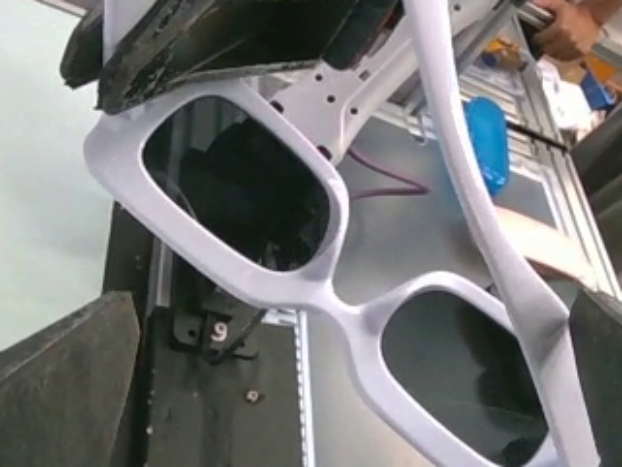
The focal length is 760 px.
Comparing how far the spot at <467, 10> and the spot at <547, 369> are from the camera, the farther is the spot at <467, 10>.
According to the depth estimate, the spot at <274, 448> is 556 mm from the camera.
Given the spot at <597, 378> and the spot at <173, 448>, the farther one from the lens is the spot at <173, 448>.
